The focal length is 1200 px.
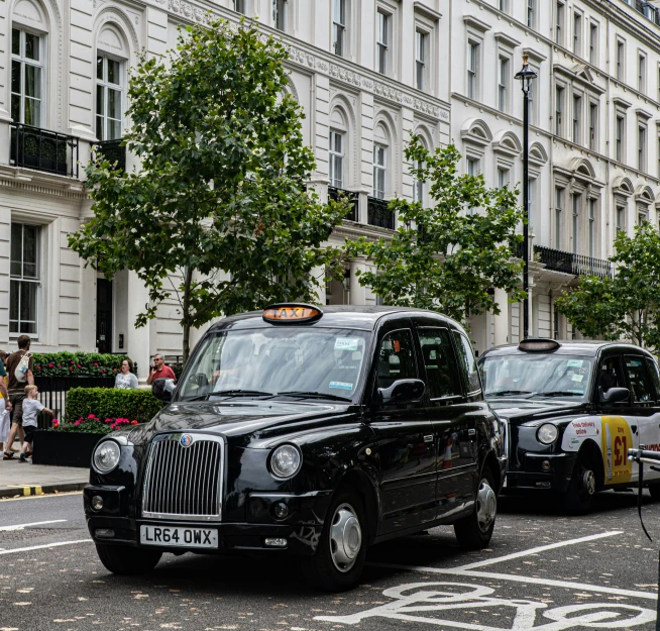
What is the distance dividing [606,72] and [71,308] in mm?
35951

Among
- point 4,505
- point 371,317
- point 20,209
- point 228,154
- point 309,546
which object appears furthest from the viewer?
point 20,209

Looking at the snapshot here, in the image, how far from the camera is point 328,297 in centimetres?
3600

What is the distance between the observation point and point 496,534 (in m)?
11.1

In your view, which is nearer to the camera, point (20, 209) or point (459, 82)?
point (20, 209)

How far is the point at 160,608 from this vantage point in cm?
721

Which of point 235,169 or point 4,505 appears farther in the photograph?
point 235,169

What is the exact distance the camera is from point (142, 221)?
19953 mm

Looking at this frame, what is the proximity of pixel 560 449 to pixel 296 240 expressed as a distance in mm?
9022

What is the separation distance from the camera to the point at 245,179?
20.8 meters

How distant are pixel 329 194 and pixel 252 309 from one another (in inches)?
533

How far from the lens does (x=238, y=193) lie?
20.4 m

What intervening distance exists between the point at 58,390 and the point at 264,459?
57.4 ft

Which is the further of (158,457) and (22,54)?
(22,54)

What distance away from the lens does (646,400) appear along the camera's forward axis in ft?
47.8

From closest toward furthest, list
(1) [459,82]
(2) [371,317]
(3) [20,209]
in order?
(2) [371,317] < (3) [20,209] < (1) [459,82]

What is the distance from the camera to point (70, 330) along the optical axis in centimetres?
2603

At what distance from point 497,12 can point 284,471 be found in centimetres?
3971

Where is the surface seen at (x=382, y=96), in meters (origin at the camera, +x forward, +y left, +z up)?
(37.41, -1.65, 6.83)

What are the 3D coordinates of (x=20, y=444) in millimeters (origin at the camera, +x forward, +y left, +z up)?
(21688, 5592, -2335)

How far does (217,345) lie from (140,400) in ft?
33.8

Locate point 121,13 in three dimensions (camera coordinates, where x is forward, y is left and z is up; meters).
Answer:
(27.73, 4.82, 6.98)

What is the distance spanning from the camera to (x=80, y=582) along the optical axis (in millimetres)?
8102
